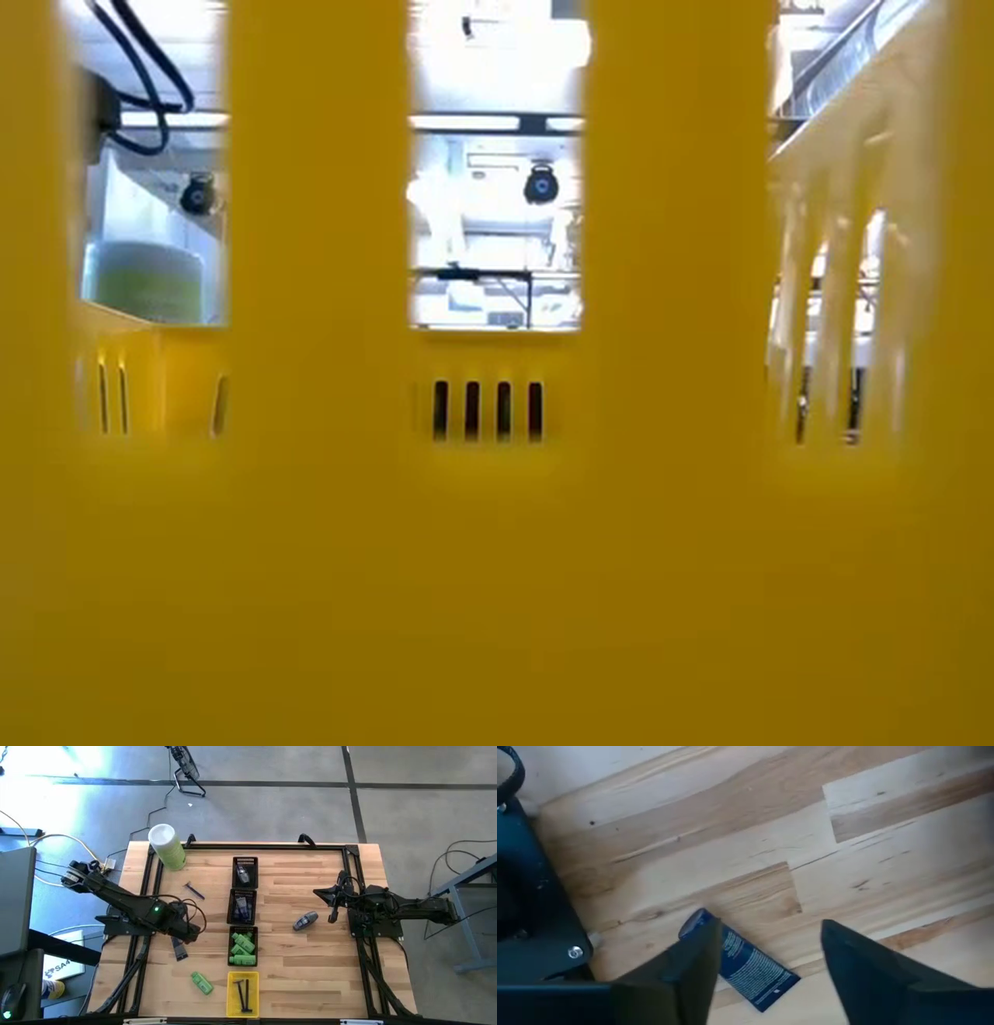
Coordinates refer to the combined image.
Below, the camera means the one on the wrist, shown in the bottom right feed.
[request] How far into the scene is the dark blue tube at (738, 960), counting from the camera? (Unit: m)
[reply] About 0.205 metres
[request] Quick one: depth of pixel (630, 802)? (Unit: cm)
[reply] About 18.6 centimetres
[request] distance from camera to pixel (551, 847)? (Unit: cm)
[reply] About 18.9 centimetres
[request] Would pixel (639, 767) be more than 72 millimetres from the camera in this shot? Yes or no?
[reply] Yes
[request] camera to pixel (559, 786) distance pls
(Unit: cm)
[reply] About 17.9 centimetres
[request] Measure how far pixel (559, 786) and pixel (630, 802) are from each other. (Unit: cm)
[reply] About 5.0 centimetres
